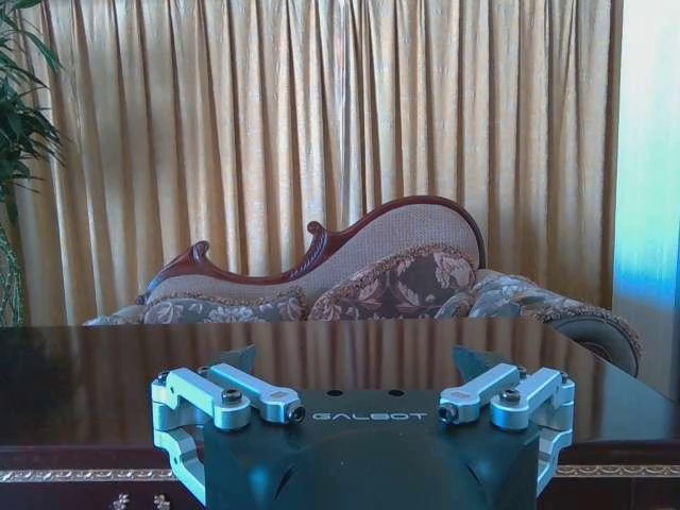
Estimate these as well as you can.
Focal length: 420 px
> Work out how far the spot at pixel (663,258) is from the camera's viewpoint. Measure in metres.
1.79 meters
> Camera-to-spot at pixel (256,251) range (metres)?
2.56 meters
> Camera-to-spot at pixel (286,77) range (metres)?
2.45 meters
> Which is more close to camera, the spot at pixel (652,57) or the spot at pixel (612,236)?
the spot at pixel (652,57)
